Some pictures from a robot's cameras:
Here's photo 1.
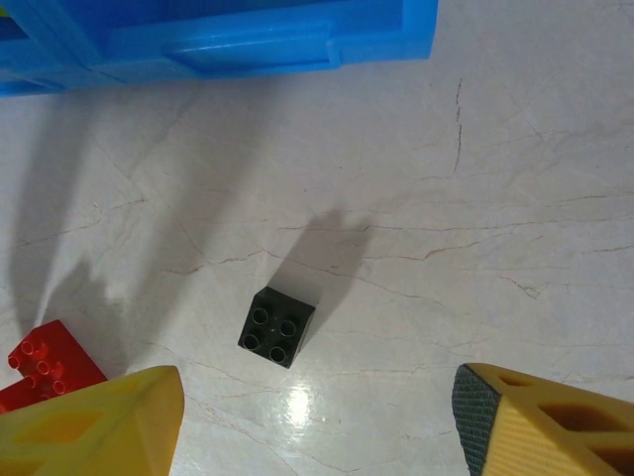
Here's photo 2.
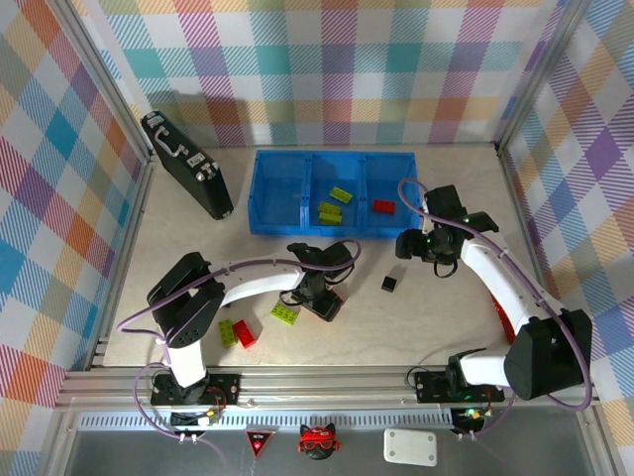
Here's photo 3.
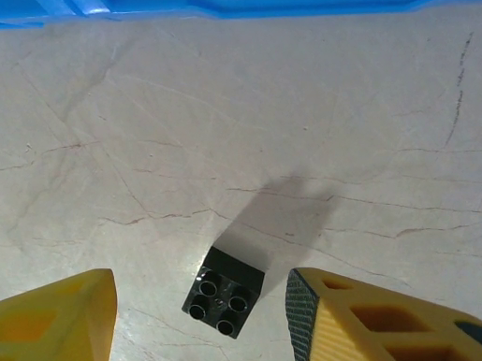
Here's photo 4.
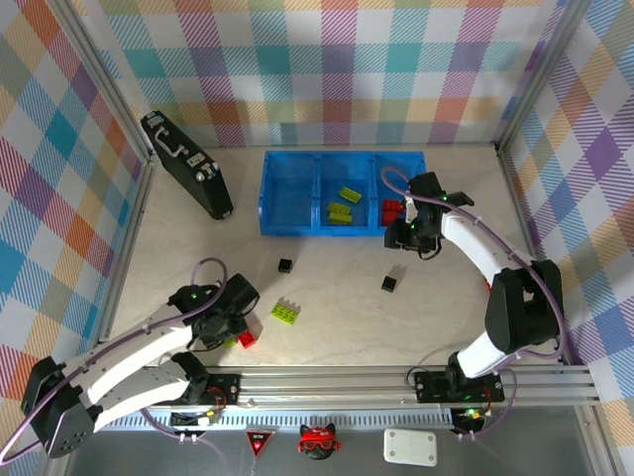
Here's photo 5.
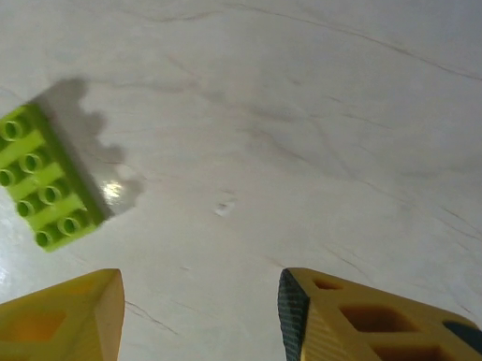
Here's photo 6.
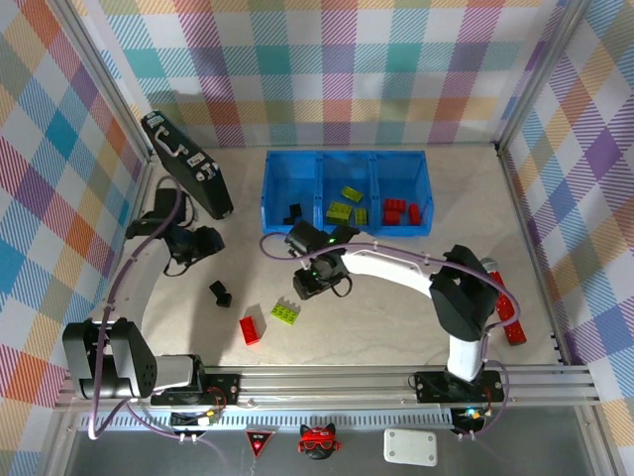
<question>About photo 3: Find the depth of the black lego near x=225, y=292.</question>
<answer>About 18.2 centimetres</answer>
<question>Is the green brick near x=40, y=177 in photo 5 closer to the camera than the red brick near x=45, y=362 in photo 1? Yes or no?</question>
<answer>Yes</answer>
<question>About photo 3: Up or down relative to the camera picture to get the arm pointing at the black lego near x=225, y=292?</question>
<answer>Down</answer>
